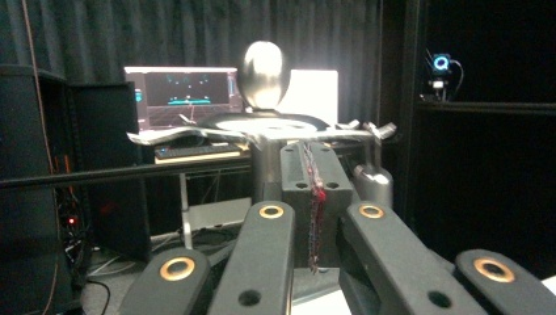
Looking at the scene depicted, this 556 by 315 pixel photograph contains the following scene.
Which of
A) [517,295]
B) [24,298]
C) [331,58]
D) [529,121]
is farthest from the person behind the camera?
[331,58]

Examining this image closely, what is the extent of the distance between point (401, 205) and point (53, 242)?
1.67m

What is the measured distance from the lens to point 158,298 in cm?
5.0

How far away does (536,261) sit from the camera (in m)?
1.11

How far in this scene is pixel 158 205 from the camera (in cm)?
178.2

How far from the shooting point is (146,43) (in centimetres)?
177.1

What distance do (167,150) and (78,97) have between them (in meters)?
0.63

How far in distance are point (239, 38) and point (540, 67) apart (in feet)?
5.37

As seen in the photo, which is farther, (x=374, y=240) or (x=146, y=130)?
(x=146, y=130)

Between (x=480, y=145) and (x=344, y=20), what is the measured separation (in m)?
1.52

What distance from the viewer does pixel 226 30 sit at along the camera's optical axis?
1.94 m

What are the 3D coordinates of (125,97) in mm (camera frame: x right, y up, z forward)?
(-768, 302, 1424)

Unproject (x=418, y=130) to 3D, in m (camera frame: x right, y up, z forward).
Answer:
(0.725, 0.141, 1.461)

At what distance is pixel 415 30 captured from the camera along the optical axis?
1359mm

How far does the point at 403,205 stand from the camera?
1532mm

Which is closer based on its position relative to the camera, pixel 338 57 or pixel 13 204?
pixel 13 204

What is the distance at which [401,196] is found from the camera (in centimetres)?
152.8

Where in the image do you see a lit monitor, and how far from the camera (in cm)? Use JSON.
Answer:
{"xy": [180, 92], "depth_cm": 149.9}
